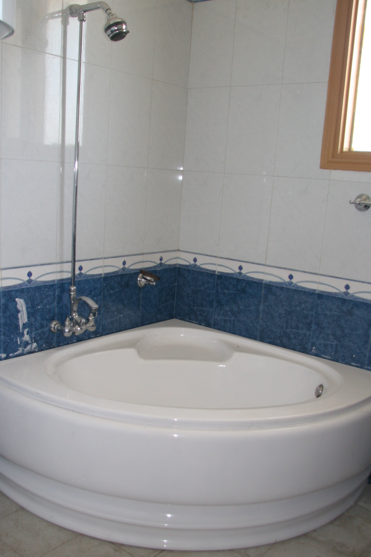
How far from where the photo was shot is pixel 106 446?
1.81 m

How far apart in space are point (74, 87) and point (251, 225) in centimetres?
106

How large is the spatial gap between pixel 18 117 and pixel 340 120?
1.37 m

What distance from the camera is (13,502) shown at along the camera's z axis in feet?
7.01

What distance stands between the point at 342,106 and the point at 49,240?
1402 millimetres

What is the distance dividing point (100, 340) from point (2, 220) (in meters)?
0.72

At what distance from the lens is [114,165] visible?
2601 mm

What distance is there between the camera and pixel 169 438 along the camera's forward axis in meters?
1.79

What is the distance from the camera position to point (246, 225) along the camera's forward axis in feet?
9.20

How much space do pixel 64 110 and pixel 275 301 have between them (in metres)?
1.32

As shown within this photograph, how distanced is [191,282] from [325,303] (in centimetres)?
79

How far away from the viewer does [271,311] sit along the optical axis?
9.02 ft

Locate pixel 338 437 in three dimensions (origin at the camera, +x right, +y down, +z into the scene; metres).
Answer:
(0.55, 0.57, 1.97)

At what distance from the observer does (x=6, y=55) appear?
206 centimetres

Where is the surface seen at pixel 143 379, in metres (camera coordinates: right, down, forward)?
(-0.20, 0.47, 2.56)

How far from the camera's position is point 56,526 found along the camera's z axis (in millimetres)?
2010

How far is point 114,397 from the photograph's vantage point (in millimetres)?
2486

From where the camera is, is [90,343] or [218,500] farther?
[90,343]

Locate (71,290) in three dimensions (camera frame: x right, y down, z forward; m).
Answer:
(-0.49, 0.05, 2.35)

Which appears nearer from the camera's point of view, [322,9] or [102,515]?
[102,515]

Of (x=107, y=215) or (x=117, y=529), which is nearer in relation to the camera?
(x=117, y=529)
